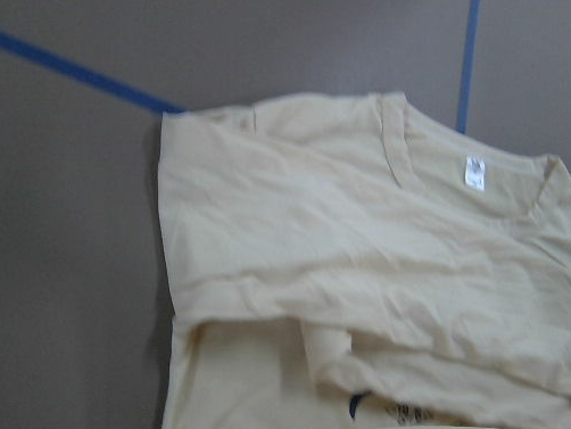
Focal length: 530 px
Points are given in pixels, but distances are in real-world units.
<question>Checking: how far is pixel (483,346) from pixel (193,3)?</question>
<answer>Straight line: 32.9 centimetres.</answer>
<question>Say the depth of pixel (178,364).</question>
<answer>It's 31.2 centimetres away.</answer>
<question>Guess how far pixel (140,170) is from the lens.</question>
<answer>Its depth is about 33.4 centimetres.</answer>
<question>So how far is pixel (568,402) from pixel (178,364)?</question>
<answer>Somewhere around 31.9 centimetres.</answer>
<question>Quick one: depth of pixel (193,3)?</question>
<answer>The depth is 37.9 centimetres.</answer>
